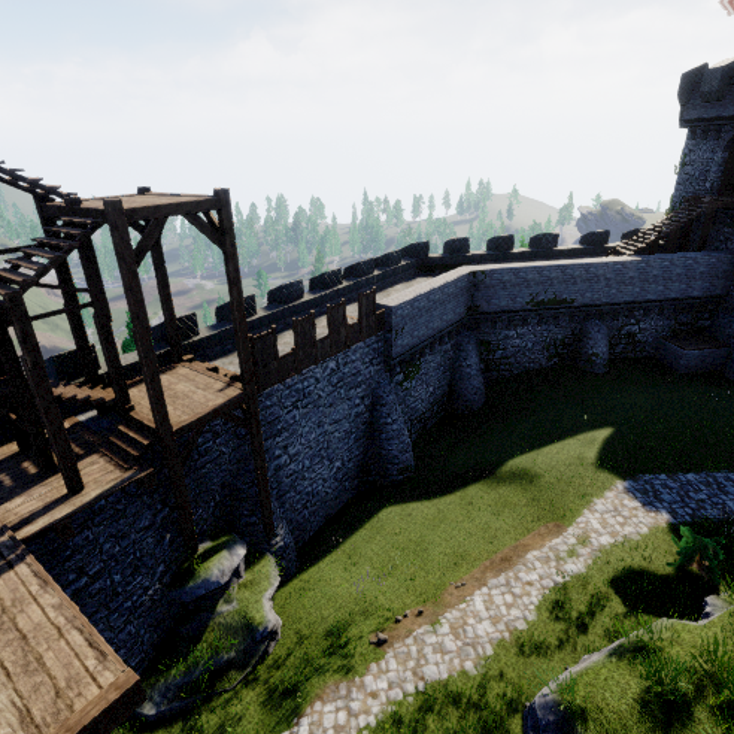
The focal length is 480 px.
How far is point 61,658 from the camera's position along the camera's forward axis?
303 inches

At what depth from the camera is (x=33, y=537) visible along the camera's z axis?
10.3m

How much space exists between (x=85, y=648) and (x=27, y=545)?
166 inches

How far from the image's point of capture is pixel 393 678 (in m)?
13.0

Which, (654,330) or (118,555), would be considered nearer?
(118,555)

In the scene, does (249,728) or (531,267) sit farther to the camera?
(531,267)

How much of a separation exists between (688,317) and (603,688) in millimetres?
29564

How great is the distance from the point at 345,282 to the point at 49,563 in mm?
18298

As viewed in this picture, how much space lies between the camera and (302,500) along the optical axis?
804 inches

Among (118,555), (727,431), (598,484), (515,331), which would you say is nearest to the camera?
(118,555)

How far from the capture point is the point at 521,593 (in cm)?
1540

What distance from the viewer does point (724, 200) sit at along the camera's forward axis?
28.7m

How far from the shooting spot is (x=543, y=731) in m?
8.30

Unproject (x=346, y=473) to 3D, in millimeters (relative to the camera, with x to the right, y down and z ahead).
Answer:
(-994, 5101, 22775)

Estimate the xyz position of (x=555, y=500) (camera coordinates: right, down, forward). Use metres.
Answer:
(7.89, 5.61, 20.30)

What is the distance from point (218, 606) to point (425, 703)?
6.61 metres

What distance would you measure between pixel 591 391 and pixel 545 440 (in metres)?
5.98

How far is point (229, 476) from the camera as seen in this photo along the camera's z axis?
16645mm

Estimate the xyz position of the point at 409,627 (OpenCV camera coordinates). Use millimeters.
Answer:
(1267, 7895, 14515)

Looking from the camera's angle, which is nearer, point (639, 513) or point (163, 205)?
point (163, 205)

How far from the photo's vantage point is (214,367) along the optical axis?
16428 millimetres

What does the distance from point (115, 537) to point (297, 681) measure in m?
6.55

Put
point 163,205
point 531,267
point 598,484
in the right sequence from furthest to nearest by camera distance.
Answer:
point 531,267 → point 598,484 → point 163,205
